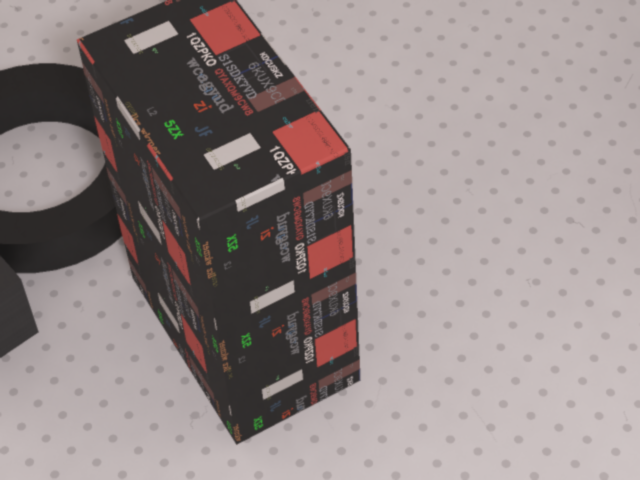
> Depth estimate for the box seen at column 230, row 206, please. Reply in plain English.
The box seen at column 230, row 206 sits about 60.2 cm away.
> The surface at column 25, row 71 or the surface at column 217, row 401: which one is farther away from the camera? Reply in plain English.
Looks like the surface at column 25, row 71.
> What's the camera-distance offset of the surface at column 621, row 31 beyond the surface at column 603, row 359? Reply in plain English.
Looks like 11.7 cm.
